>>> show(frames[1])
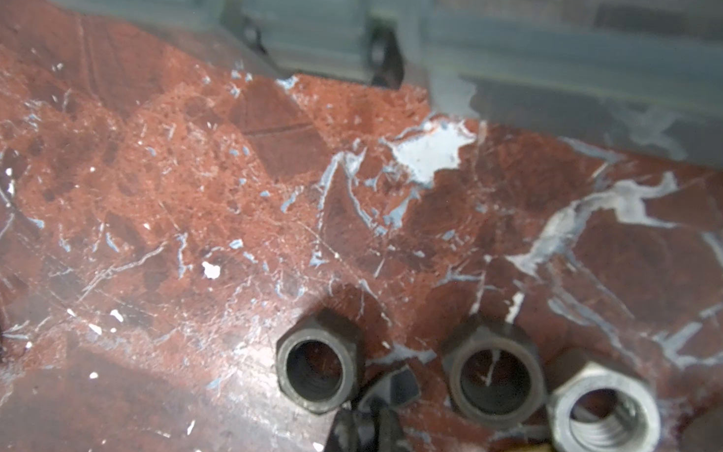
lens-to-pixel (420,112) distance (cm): 9
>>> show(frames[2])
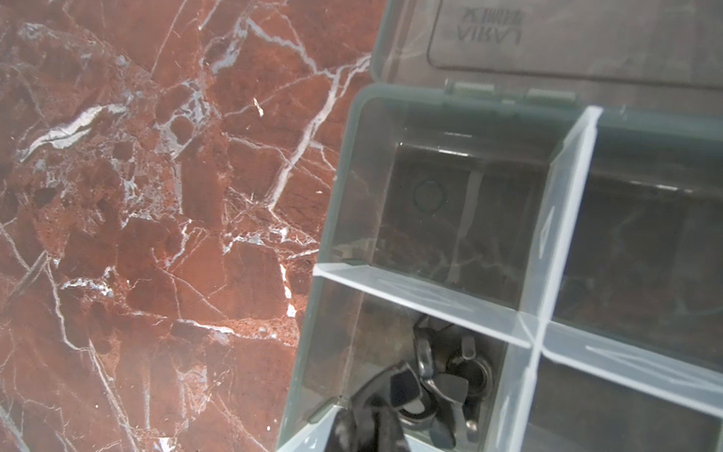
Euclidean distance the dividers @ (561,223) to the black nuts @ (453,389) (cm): 8
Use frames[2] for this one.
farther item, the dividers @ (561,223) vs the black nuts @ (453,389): black nuts
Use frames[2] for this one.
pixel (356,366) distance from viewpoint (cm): 16
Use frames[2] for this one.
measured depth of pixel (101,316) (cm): 23
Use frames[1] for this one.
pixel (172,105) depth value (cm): 11
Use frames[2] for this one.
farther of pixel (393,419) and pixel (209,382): pixel (209,382)
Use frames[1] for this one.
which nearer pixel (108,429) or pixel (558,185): pixel (558,185)
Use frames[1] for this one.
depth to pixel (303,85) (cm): 10
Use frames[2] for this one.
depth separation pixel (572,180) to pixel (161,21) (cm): 14
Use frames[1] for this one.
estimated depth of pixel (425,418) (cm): 10
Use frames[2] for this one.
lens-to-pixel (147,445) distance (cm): 21
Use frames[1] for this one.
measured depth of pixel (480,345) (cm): 8
